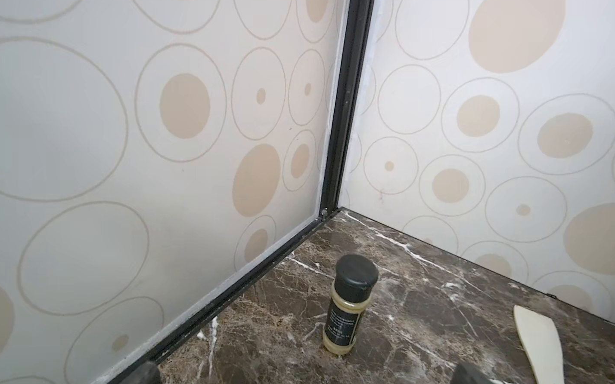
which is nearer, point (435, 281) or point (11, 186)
I'd say point (11, 186).

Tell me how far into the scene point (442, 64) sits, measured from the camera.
Approximately 473 mm.

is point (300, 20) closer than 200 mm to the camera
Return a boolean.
false

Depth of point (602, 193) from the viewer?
It's about 410 mm away.

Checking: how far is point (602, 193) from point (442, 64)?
Straight line: 283 mm.

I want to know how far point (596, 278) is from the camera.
It's 435 mm away.

